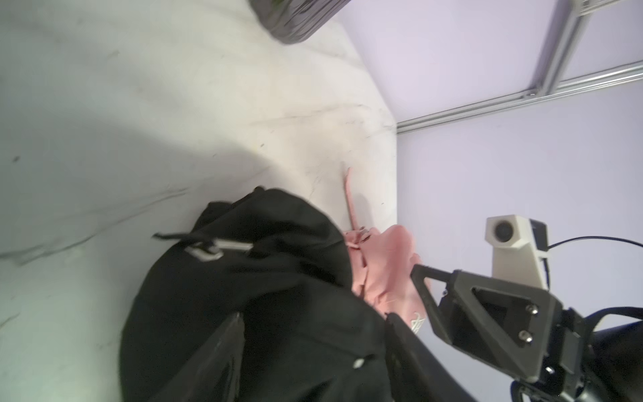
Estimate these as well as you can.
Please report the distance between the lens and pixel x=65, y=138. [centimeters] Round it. 13
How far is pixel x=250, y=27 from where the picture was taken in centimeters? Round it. 26
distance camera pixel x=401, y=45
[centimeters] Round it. 52
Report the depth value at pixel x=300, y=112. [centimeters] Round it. 33
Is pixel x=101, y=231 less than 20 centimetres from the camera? yes
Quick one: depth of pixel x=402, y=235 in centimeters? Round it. 42
